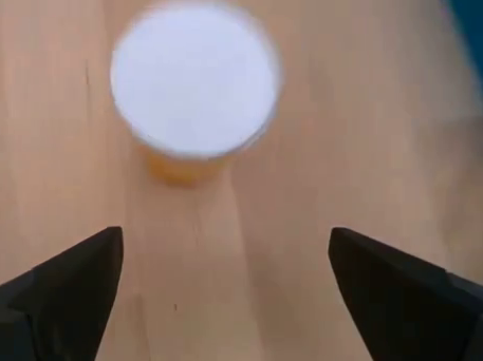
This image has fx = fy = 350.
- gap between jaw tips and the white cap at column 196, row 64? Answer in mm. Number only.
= 56
